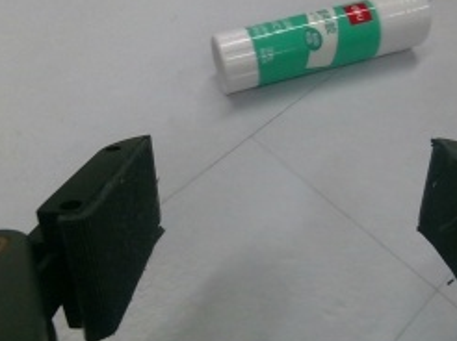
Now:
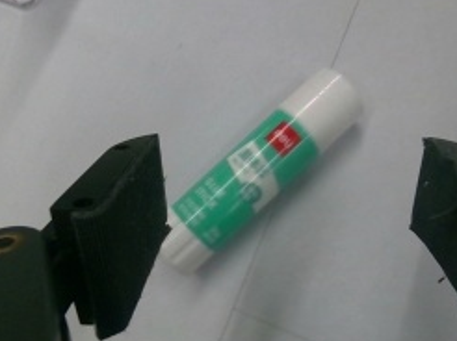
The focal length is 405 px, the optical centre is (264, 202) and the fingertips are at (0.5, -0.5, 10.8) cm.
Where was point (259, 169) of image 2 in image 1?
[329, 25]
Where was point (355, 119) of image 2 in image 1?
[415, 44]
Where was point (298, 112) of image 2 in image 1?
[378, 2]
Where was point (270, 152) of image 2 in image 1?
[343, 20]
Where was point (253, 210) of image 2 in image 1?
[306, 60]
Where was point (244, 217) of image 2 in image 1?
[296, 61]
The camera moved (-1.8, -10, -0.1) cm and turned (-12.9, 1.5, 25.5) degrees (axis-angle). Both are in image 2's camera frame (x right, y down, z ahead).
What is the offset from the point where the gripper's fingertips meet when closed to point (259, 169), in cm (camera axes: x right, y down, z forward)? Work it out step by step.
Match in image 1: (329, 25)
Lens distortion: small
Without the rotation = (329, 25) rotated by (12.9, -1.5, -25.5) degrees = (211, -105)
Shift in y = -105 - 169 = -274 px
Pixels from centre = -105 - 202 = -307 px
Depth = (focal length * move down - pixels from centre * move ahead) / shift = (405 * (-10) - (-307) * (-0.1)) / (-274) = (-4050 - 30.7) / (-274) = -4080.7 / (-274) = 14.9 cm
Right of the camera = (x - centre x) * depth / focal length = (259 - 264) * 14.9 / 405 = -0.2 cm
Down from the camera = (y - centre y) * depth / focal length = (169 - 202) * 14.9 / 405 = -1.2 cm
Offset = (right, down, depth) - fingertips = (-0.2, -1.2, 14.9) - (0.5, -0.5, 10.8) = (-0.7, -0.7, 4.1) cm
Would the fingertips close on that exact spot? no
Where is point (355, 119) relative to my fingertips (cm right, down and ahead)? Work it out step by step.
Match in image 1: (415, 44)
Lens distortion: small
Without the rotation = (415, 44) rotated by (12.9, -1.5, -25.5) degrees = (309, -126)
Shift in y = -126 - 119 = -245 px
Pixels from centre = -126 - 202 = -328 px
Depth = (focal length * move down - pixels from centre * move ahead) / shift = (405 * (-10) - (-328) * (-0.1)) / (-245) = (-4050 - 32.8) / (-245) = -4082.8 / (-245) = 16.7 cm
Right of the camera = (x - centre x) * depth / focal length = (355 - 264) * 16.7 / 405 = 3.8 cm
Down from the camera = (y - centre y) * depth / focal length = (119 - 202) * 16.7 / 405 = -3.4 cm
Offset = (right, down, depth) - fingertips = (3.8, -3.4, 16.7) - (0.5, -0.5, 10.8) = (3.3, -2.9, 5.9) cm
Would the fingertips close on that exact spot? no
